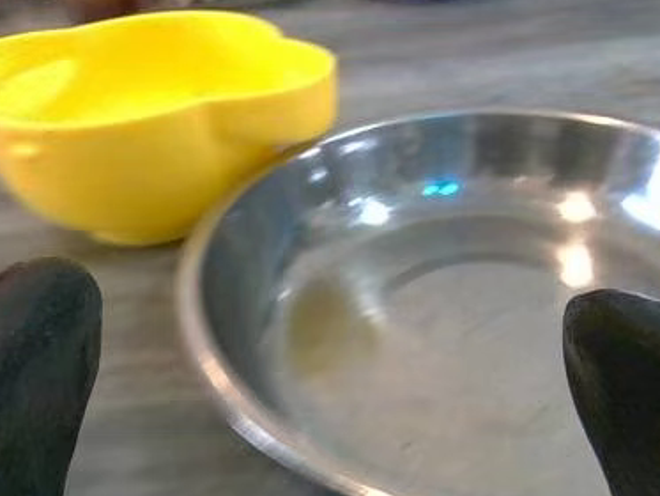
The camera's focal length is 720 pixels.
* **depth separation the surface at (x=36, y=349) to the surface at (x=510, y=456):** 0.086 metres.
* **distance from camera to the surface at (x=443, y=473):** 0.156 metres.
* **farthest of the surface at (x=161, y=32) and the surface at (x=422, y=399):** The surface at (x=161, y=32).
